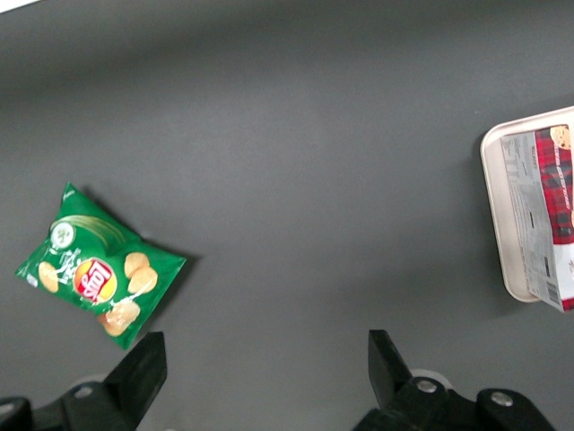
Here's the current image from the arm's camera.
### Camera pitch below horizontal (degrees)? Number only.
84

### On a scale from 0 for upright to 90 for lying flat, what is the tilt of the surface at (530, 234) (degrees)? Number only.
6

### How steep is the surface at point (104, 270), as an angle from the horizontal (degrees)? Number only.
10

